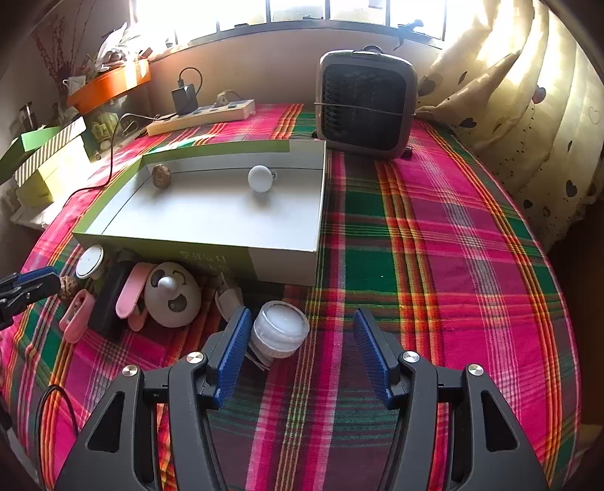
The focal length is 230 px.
### Depth check: which is nearer the camera, the dark fan heater @ (366, 110) or the point at (113, 292)?
point at (113, 292)

### Depth check: which is nearer the camera, the small white jar @ (279, 332) or the point at (135, 100)?
small white jar @ (279, 332)

### Depth check: which is nearer the camera, the point at (278, 56) or the point at (151, 321)?
point at (151, 321)

### Depth check: which is nearer the camera, the point at (492, 300) or the point at (385, 166)?
point at (492, 300)

